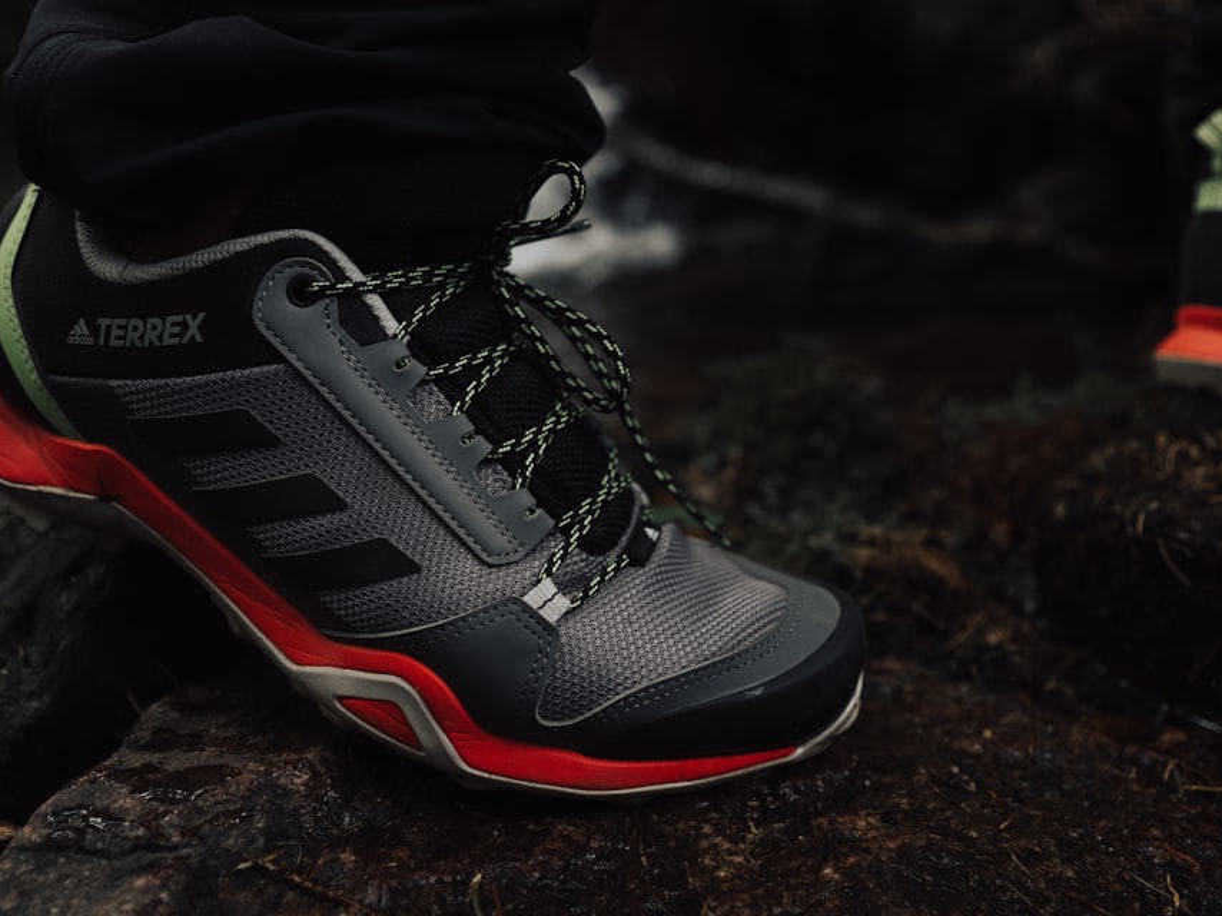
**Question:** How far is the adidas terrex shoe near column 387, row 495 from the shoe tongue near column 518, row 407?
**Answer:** 4.7 centimeters

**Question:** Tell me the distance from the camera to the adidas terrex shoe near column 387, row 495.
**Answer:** 45.3 centimeters

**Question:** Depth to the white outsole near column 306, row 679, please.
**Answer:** 45.9 centimeters

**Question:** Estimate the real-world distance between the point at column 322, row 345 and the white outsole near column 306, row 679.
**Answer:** 9.5 centimeters

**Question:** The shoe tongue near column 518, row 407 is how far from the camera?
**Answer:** 47.2 centimeters

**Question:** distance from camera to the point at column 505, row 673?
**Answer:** 44.9 centimeters

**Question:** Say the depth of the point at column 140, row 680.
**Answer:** 51.0 centimeters

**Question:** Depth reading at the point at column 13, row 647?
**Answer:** 52.1 centimeters

